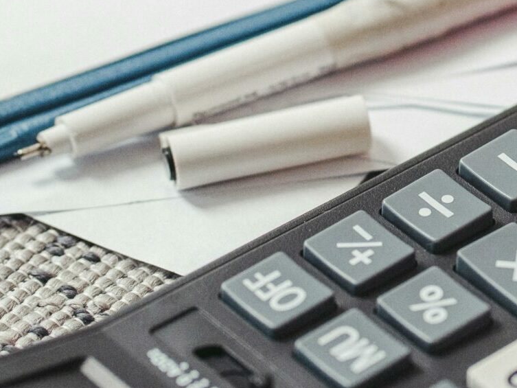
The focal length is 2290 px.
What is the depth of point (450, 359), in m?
0.327
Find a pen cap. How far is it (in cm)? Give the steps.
Position in the image: (266, 140)
Edges: (167, 161), (366, 121)
Span in pixels = √((366 − 167)² + (161 − 121)²) = 203 px
True span ≈ 3.4 cm
Distance = focal length × true span / span in pixels = 2290 × 3.4 / 203 = 38.4 cm
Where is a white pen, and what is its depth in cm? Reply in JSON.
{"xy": [342, 35], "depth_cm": 40.4}
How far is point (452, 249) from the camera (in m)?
0.346
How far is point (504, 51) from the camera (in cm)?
41.8
